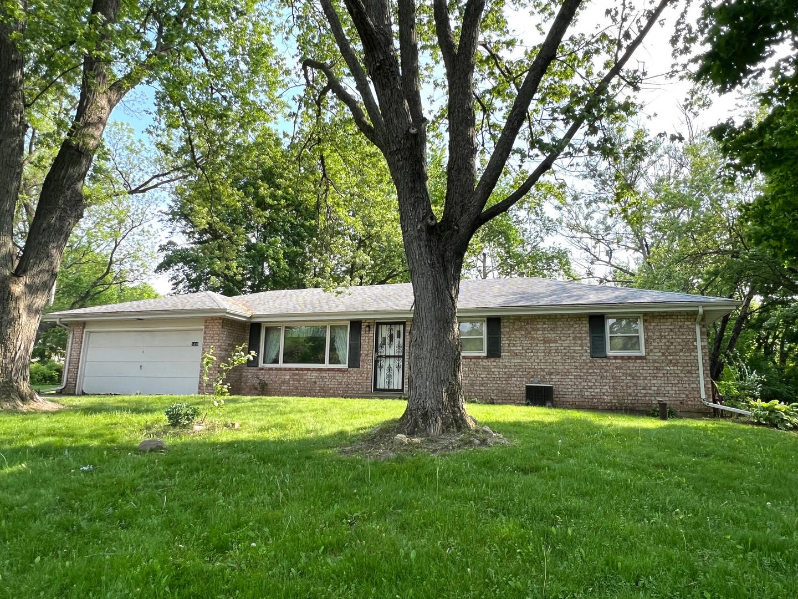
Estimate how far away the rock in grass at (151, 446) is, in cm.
534.0
